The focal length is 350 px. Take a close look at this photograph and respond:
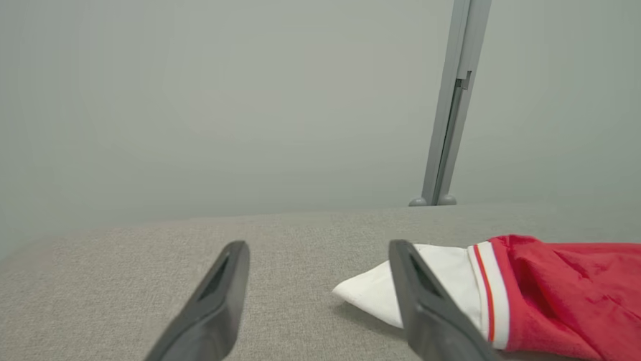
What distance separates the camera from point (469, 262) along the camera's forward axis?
10.67 inches

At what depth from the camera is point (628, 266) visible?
23.8cm

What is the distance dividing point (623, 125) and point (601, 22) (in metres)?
0.240

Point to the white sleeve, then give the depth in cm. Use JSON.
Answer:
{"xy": [458, 278], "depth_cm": 25.6}

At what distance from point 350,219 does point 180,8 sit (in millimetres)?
458

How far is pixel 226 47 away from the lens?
0.635 metres

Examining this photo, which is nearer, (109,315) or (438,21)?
(109,315)

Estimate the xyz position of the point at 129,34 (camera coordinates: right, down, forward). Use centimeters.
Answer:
(-31.6, -24.2, 61.3)

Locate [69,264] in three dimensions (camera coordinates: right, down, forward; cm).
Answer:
(-26.0, 8.6, 35.4)

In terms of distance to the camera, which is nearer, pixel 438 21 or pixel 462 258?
pixel 462 258

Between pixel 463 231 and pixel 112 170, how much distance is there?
2.138ft

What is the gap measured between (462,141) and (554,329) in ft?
1.938

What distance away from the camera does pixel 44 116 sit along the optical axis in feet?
2.122

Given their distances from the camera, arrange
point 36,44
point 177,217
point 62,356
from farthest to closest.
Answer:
point 177,217 → point 36,44 → point 62,356

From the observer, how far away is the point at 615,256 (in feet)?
0.808

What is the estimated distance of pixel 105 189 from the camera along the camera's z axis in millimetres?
709

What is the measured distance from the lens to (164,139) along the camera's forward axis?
2.243ft

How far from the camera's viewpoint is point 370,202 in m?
0.772
